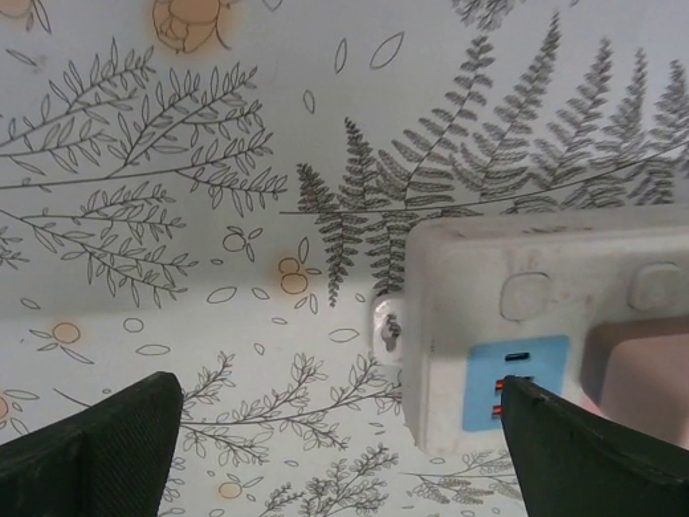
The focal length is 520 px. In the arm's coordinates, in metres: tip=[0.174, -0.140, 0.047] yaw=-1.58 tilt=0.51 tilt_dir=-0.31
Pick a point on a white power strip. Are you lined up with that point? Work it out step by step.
White power strip: pixel (508, 292)
Going straight down, the gripper lands at: (321, 330)
Gap right in the picture ≈ 0.053 m
Gap up in the picture ≈ 0.022 m
Picture right, in the arm's axes = (cos(yaw), sin(yaw)) = (cos(-1.58), sin(-1.58)) = (-0.009, -1.000)
Picture up, in the arm's axes = (-sin(yaw), cos(yaw)) = (1.000, -0.009)
Move = gap right × picture right + gap up × picture up = 0.053 × (-0.009, -1.000) + 0.022 × (1.000, -0.009) = (0.022, -0.053) m
Goal = tip + move = (0.174, -0.140) + (0.022, -0.053) = (0.196, -0.193) m
Length of the move = √(0.022² + (-0.053)²) = 0.057 m
Lined up (within 0.02 m)? 0.057 ≥ 0.02, so no
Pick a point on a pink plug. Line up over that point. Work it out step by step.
Pink plug: pixel (679, 381)
Going straight down, the gripper lands at: (321, 330)
Gap right in the picture ≈ 0.084 m
Gap up in the picture ≈ 0.009 m, after correcting for the viewing angle (in raw pixels, the point is below the landing spot)
Picture right, in the arm's axes = (cos(yaw), sin(yaw)) = (cos(-1.58), sin(-1.58)) = (-0.009, -1.000)
Picture up, in the arm's axes = (-sin(yaw), cos(yaw)) = (1.000, -0.009)
Move = gap right × picture right + gap up × picture up = 0.084 × (-0.009, -1.000) + 0.009 × (1.000, -0.009) = (0.008, -0.084) m
Goal = tip + move = (0.174, -0.140) + (0.008, -0.084) = (0.182, -0.224) m
Length of the move = √(0.008² + (-0.084)²) = 0.084 m
Lined up before moving (within 0.02 m)? 0.084 ≥ 0.02, so no
